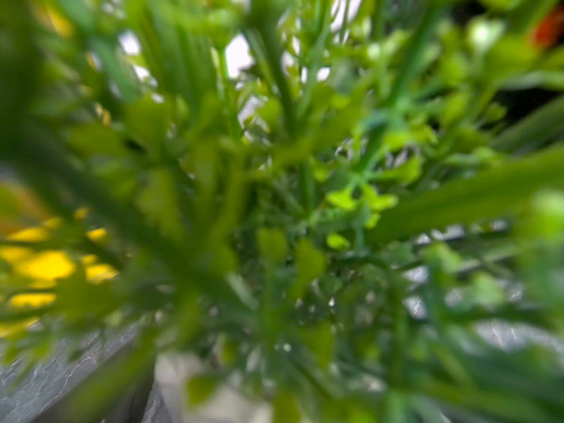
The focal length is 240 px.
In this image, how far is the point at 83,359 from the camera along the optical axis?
0.553 feet

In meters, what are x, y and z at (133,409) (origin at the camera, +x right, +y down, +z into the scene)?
(-0.052, 0.064, 0.080)

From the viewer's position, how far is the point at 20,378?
157mm

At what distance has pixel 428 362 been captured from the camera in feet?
0.246

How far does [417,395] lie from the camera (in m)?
0.071

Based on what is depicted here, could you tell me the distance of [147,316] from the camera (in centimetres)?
6.3

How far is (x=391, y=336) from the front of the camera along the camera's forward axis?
0.275ft

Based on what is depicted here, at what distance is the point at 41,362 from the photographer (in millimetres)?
165

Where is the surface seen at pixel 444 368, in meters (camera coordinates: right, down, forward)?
(0.046, 0.042, 0.072)

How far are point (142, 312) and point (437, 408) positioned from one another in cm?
8.6

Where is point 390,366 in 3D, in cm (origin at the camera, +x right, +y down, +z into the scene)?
(3.4, 4.6, 7.9)

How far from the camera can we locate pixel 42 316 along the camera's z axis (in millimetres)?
58

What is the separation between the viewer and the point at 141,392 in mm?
84
